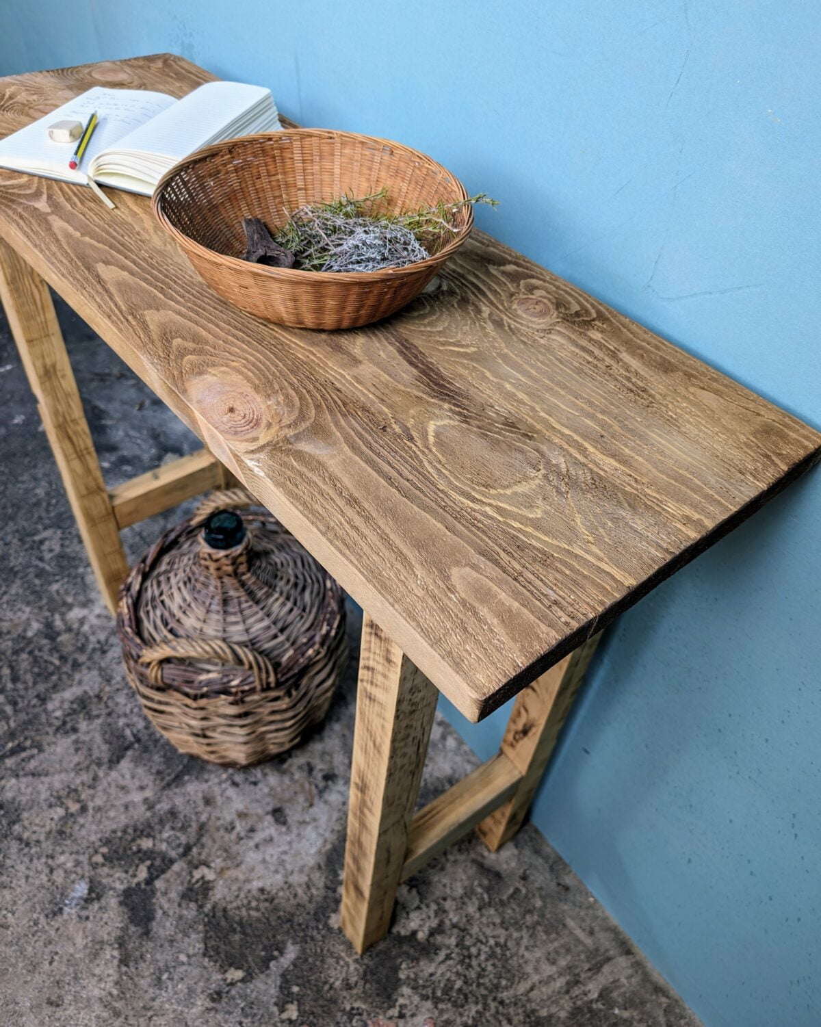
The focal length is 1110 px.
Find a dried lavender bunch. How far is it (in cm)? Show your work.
Location: (366, 232)
Edges: (276, 240), (495, 203)
Apparent span = √((495 − 276)² + (240 − 203)²) = 222 px
Physical span ≈ 20.9 cm
Distance from the camera = focal length × physical span ÷ apparent span = 1110 × 20.9 ÷ 222 = 104.5 cm
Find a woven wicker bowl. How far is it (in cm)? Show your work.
Location: (282, 190)
Edges: (157, 211), (471, 227)
Apparent span = √((471 − 157)² + (227 − 211)²) = 314 px
Physical span ≈ 30.1 cm
Distance from the camera = focal length × physical span ÷ apparent span = 1110 × 30.1 ÷ 314 = 106.4 cm
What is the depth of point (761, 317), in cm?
96.3
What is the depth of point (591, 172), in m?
1.043
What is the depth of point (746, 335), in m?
0.982
